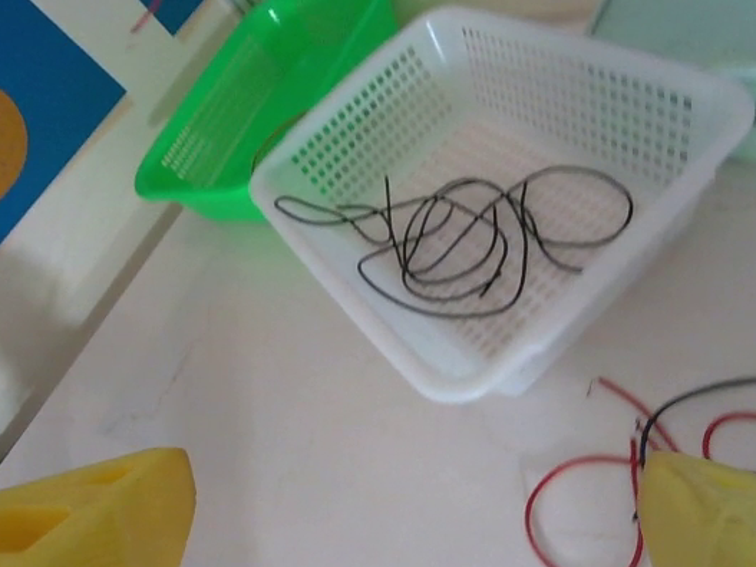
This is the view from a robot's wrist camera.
I need the actual distance from the green tray at (224, 112) to the white basket at (362, 125), not the on-screen one. (in centimeters) Answer in a sentence. The 3D distance between the green tray at (224, 112) and the white basket at (362, 125) comes to 29.8 cm.
depth of the white basket at (362, 125)
(in centimeters) Answer in a sentence. The range from the camera to the white basket at (362, 125) is 55.6 cm.
Find the true width of the white basket at (362, 125). (in centimeters) Answer in a sentence. The estimated width of the white basket at (362, 125) is 26.4 cm.
